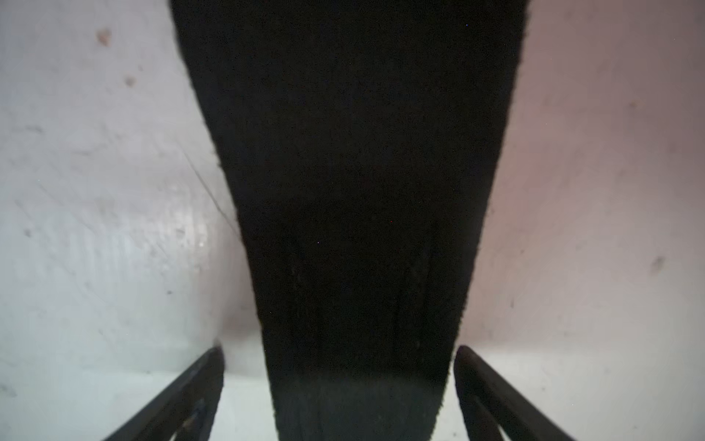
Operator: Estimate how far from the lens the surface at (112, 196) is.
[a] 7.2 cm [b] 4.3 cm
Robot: a
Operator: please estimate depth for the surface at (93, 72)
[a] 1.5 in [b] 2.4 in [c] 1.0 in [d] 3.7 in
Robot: b
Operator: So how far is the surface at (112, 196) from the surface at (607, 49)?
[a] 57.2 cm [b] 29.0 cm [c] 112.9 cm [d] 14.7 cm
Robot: d
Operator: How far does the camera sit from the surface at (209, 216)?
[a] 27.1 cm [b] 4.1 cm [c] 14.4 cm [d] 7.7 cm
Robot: d
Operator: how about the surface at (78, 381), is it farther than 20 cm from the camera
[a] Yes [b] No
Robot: b
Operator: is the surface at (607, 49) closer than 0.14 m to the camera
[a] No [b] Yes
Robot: b
